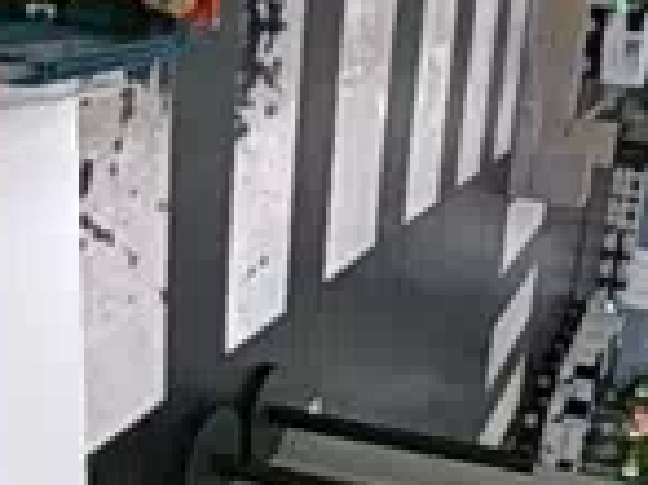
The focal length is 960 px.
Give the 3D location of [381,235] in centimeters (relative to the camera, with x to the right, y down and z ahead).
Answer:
(25.1, -2.7, 403.8)

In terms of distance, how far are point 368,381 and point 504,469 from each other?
3.662 feet

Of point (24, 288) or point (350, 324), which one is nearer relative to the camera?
point (24, 288)

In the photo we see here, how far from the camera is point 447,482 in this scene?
3204 mm

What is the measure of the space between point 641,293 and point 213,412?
13.302 metres

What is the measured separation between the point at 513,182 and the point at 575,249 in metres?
5.826

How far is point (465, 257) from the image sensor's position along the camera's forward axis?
223.25 inches

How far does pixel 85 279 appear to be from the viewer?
2.152 meters

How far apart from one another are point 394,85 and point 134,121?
1824 mm

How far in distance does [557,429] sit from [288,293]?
682.0cm

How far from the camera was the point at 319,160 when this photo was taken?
326.1 centimetres

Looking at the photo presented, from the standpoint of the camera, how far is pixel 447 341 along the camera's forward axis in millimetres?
5602

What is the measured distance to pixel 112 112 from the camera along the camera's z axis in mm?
2136

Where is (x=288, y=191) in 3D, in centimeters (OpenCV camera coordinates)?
(-9.6, -15.8, 307.3)

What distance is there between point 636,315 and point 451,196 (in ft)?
35.506

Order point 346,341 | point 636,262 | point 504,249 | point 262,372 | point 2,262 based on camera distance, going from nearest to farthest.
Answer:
point 2,262
point 262,372
point 346,341
point 504,249
point 636,262

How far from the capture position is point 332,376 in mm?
3778

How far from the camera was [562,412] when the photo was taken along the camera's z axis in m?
9.581

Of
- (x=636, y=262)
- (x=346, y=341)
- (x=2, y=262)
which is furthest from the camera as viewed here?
(x=636, y=262)

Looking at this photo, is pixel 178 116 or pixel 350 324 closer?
pixel 178 116

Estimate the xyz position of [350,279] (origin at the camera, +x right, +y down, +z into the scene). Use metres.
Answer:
(0.115, 0.146, 3.770)

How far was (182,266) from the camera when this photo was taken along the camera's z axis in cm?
253.0
